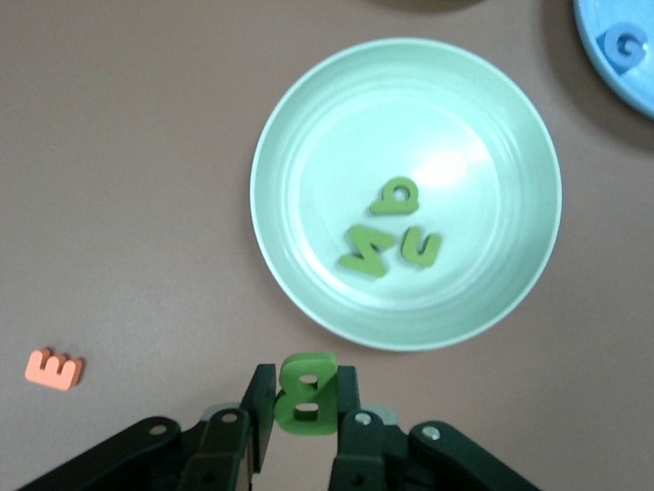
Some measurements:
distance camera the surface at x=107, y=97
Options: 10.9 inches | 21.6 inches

10.9 inches

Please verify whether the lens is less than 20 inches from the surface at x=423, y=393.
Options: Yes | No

Yes

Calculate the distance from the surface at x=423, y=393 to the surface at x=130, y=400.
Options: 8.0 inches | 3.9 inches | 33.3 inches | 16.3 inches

8.0 inches

